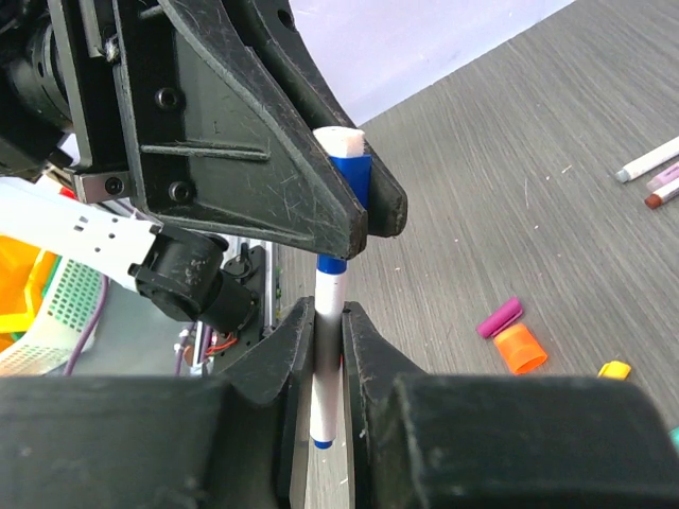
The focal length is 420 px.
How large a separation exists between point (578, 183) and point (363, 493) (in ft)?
1.230

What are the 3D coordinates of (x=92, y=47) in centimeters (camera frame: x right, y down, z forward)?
(-7.6, -6.7, 13.0)

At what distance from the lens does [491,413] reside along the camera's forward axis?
3.2cm

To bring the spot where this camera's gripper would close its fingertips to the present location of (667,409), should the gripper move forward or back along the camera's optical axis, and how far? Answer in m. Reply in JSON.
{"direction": "forward", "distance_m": 0.104}

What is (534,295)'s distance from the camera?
0.334 meters

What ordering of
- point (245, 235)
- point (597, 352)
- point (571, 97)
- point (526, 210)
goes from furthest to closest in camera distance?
point (571, 97), point (526, 210), point (597, 352), point (245, 235)

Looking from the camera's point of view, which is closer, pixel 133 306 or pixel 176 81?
pixel 176 81

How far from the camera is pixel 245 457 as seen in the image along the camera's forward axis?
0.165 feet

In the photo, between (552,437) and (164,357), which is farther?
(164,357)

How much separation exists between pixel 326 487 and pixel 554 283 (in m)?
0.252

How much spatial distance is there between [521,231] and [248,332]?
31.1 centimetres

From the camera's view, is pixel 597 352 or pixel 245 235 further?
pixel 597 352

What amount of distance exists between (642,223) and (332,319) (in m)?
0.305

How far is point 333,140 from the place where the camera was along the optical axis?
11.0 cm

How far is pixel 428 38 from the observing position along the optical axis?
0.574 meters

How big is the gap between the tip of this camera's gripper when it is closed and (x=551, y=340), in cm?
23.4

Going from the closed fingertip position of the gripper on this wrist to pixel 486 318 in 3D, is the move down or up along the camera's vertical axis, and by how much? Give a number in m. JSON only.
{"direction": "down", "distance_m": 0.032}

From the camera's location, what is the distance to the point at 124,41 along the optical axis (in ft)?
0.398

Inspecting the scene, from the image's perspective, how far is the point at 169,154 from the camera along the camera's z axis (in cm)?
13.8

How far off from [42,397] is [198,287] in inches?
15.99

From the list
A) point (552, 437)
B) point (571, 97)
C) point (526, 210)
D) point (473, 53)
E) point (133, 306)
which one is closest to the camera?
point (552, 437)

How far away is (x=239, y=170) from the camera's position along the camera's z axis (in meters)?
0.124

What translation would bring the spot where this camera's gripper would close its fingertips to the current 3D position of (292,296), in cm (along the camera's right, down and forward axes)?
(-4.7, 2.6, 34.4)

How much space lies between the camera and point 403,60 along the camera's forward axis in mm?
594

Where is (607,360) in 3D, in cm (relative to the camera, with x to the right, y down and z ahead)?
(18.8, 6.9, 28.4)

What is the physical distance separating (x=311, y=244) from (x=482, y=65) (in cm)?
50.5

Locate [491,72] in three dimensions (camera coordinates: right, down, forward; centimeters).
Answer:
(19.1, -22.6, 50.0)
